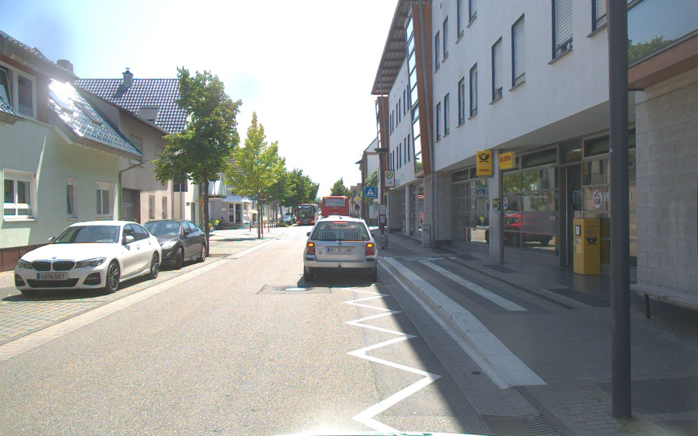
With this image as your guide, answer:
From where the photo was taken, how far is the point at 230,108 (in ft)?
77.5

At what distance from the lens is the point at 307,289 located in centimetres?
1225

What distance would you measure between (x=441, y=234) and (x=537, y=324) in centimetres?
1748

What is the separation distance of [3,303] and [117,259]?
2178 mm

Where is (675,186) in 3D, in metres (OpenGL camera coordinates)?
(4.12, 0.35, -7.56)

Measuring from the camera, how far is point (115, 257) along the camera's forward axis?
40.1 feet

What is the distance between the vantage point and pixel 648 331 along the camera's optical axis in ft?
23.0

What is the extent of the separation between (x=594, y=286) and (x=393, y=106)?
3223 centimetres

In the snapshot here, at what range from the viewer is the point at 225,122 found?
24453mm

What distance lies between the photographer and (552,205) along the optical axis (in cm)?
1551

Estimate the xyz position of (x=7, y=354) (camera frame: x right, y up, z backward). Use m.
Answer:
(-4.10, -1.57, -6.94)

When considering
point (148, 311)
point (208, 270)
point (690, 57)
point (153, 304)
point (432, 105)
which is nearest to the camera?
point (690, 57)

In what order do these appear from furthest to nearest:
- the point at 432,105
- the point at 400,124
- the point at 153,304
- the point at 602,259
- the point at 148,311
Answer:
the point at 400,124 → the point at 432,105 → the point at 602,259 → the point at 153,304 → the point at 148,311

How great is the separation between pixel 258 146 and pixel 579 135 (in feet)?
99.9

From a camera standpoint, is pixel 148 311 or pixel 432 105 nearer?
pixel 148 311

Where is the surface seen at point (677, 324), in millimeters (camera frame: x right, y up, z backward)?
(4042, -1316, -7355)

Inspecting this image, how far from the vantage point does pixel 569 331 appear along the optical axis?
7098mm

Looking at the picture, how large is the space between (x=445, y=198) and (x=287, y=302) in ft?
51.3

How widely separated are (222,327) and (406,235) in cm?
2873

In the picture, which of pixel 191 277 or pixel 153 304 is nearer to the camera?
pixel 153 304

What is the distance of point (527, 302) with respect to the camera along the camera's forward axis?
919 cm

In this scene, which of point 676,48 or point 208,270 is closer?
point 676,48

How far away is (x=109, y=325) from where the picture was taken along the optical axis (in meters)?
8.69
